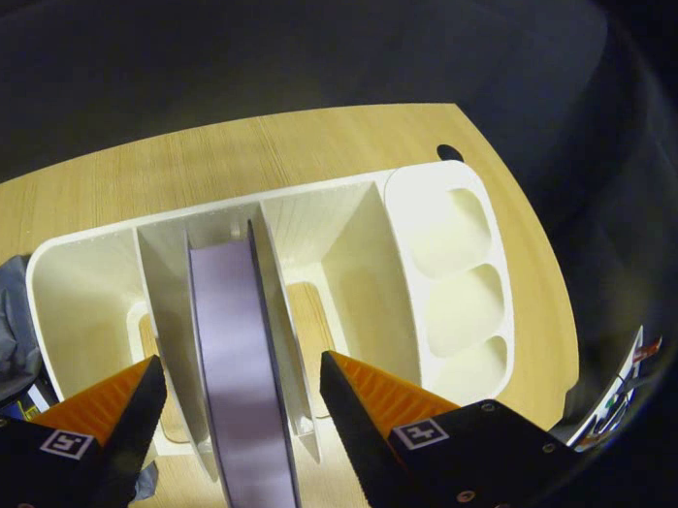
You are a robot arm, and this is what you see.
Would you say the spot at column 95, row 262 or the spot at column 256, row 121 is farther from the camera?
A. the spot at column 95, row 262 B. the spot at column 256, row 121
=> B
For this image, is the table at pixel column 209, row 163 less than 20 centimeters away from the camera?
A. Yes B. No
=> B
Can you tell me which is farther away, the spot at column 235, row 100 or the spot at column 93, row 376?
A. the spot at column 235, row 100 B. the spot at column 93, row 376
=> A
